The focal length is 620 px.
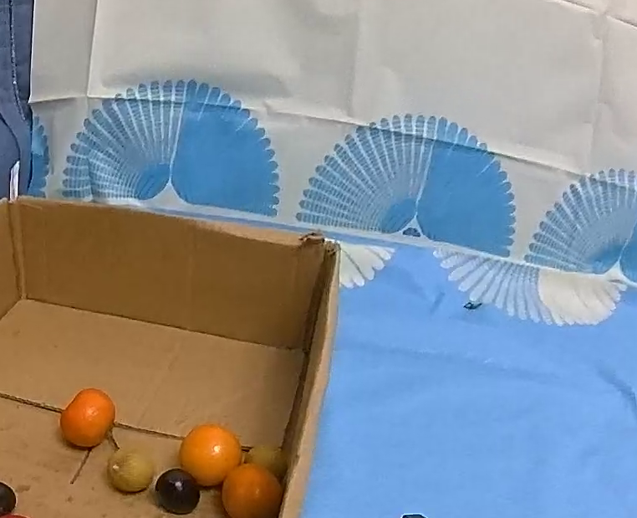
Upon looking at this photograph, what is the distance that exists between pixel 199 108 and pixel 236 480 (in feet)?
1.645

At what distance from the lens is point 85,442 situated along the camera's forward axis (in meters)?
0.375

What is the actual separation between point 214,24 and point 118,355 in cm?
42.9

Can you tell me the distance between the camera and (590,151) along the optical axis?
76.0 centimetres

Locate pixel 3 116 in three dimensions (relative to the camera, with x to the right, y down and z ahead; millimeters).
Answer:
(-382, -193, 704)

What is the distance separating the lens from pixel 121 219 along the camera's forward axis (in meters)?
0.491

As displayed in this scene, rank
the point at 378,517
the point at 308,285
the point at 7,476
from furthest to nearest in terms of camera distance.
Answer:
the point at 308,285 > the point at 378,517 > the point at 7,476

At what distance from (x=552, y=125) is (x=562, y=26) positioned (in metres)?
0.132

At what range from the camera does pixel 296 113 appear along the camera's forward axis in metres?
0.739

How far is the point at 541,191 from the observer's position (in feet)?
2.533

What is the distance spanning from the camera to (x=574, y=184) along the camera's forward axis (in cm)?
76.9

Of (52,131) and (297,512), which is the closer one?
(297,512)

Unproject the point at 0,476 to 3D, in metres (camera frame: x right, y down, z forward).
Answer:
(-0.200, 0.135, 0.342)

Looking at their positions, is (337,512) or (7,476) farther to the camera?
(337,512)

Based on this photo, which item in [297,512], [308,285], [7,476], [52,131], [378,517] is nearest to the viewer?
[297,512]

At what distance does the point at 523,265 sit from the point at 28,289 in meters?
0.578

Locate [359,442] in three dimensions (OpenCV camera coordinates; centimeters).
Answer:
(3.4, 14.0, 47.2)

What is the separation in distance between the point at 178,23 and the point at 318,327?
454 millimetres

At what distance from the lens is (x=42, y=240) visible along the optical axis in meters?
0.503

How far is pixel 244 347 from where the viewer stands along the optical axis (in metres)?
0.515

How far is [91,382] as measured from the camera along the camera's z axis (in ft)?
1.453

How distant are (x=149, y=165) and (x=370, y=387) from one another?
39.4 cm
